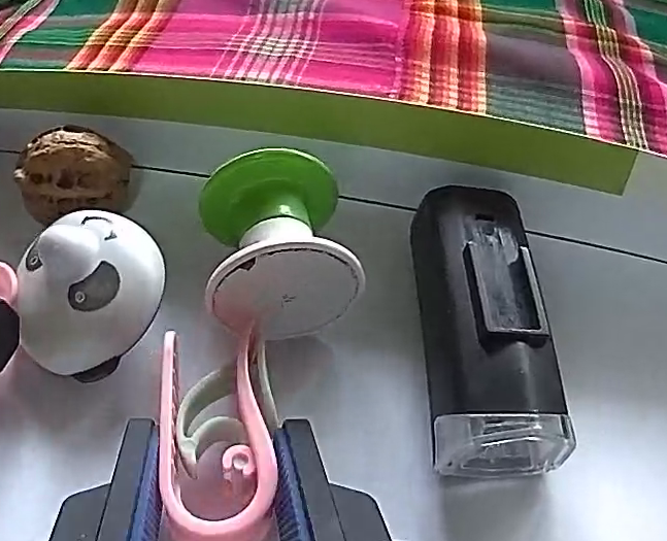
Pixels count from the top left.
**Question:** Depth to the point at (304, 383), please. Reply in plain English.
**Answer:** About 5.5 in from the camera.

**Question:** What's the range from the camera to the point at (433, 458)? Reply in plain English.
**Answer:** 5.1 in from the camera.

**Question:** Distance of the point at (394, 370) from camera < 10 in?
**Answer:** yep

